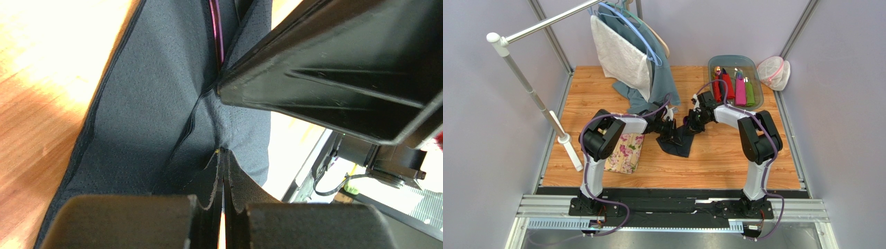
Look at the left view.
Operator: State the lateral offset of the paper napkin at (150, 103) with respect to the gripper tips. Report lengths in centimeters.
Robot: 3.1 centimeters to the left
